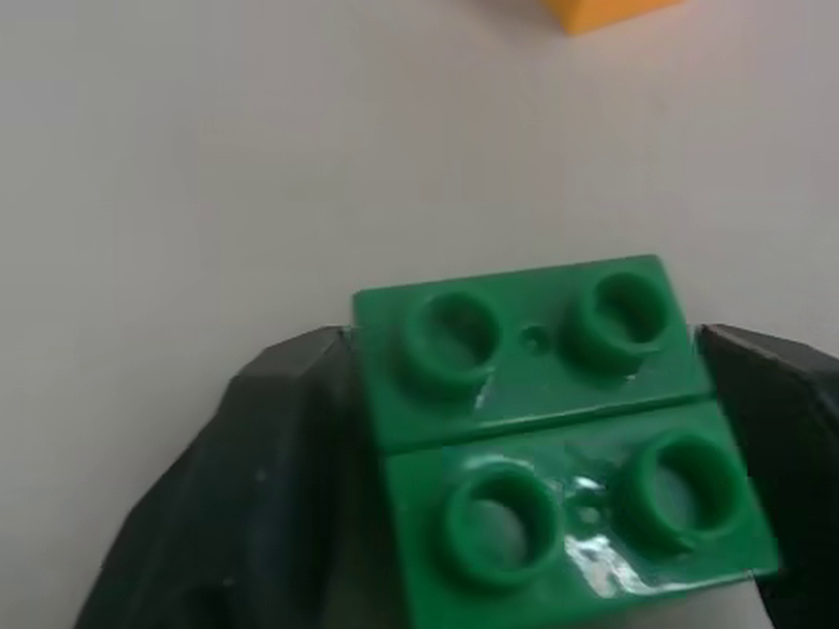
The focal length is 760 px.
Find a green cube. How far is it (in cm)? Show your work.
Position in the image: (565, 443)
Opposite edges: (400, 555), (753, 492)
Span in pixels = √((753 - 400)² + (555 - 492)²) = 359 px
Actual span ≈ 3.5 cm
Depth = focal length × actual span / span in pixels = 760 × 3.5 / 359 = 7.4 cm
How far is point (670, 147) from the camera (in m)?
0.128
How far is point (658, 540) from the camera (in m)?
0.073
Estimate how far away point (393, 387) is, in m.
0.082
